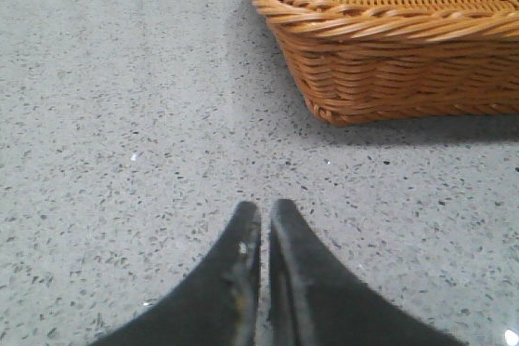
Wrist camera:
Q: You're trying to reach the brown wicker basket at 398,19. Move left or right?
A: right
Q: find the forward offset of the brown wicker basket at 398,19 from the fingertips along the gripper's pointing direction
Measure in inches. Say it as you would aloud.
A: three inches
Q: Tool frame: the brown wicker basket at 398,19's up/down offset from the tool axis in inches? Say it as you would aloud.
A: up by two inches
